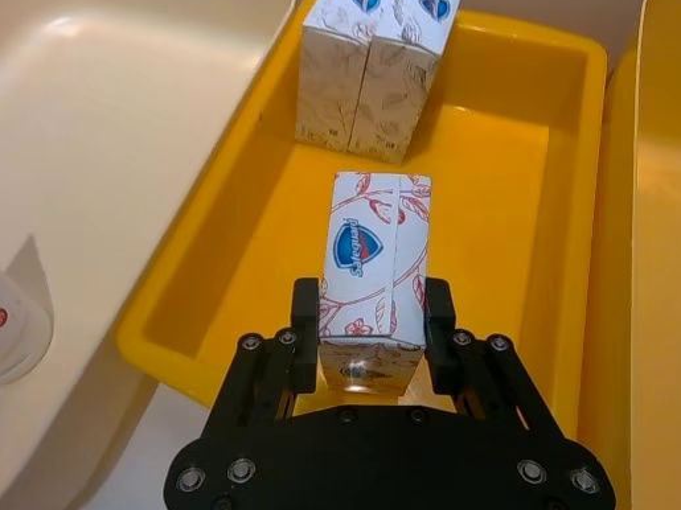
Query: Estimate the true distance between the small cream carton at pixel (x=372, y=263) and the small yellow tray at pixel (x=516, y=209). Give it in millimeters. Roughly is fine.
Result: 181 mm
